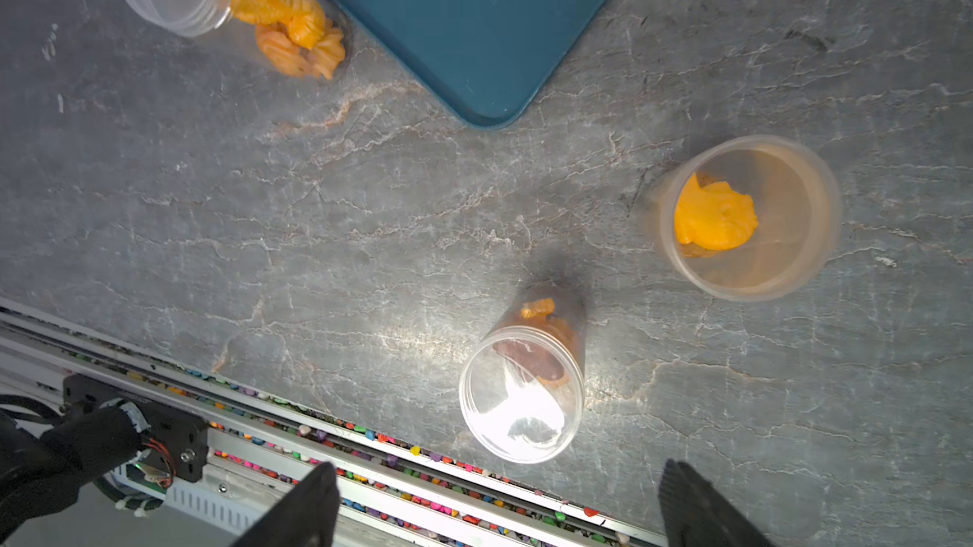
| distance camera to the blue tray near (482, 14) | 282mm. |
| offset from gripper axis to the blue tray near (482, 14) | Left by 15mm, then up by 123mm. |
